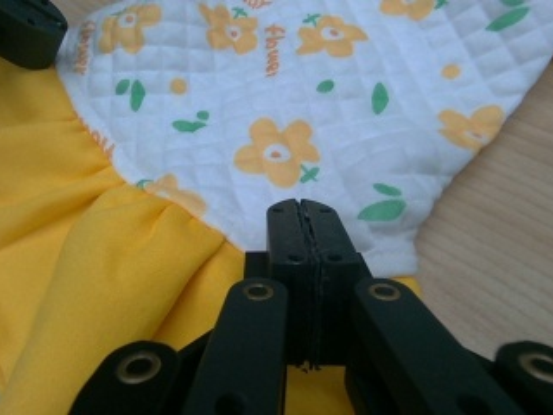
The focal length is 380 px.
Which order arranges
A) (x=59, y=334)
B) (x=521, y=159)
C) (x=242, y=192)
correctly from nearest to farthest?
(x=59, y=334) < (x=242, y=192) < (x=521, y=159)

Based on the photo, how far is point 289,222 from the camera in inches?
3.49

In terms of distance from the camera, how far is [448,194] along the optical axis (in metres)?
0.113

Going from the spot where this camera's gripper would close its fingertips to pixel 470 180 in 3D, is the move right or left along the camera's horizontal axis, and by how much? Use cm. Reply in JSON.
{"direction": "right", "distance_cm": 5.6}

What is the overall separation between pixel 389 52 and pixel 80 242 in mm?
119

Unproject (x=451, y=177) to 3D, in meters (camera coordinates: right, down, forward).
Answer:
(0.050, -0.009, 0.107)

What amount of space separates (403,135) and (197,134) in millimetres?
64

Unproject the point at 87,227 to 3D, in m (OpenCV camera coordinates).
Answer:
(-0.048, 0.005, 0.094)

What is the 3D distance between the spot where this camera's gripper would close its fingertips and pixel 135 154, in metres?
0.058

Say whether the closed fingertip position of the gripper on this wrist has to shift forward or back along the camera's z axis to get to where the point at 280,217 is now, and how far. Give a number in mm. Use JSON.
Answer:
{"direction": "back", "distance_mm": 22}

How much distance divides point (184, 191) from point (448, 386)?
0.080m

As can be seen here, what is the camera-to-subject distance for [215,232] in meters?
0.097

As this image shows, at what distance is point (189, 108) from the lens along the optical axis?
13.4 centimetres

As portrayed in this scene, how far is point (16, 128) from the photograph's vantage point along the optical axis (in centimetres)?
13.1

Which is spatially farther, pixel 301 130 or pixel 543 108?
pixel 543 108

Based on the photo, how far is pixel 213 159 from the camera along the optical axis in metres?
0.114

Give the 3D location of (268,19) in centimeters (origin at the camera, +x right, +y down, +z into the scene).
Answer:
(-0.3, -8.0, 16.0)

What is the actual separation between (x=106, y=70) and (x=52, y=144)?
0.121 feet

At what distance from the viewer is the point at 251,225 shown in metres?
0.097

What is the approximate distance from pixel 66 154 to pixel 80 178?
0.013 metres

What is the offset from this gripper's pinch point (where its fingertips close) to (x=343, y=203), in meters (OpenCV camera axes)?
(0.011, -0.008, -0.016)

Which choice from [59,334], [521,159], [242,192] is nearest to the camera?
[59,334]

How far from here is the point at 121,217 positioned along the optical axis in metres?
0.096

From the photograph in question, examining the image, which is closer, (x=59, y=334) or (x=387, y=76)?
(x=59, y=334)

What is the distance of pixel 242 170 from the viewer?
0.109m

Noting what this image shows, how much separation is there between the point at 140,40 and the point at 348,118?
3.42 inches

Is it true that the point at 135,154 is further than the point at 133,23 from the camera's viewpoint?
No
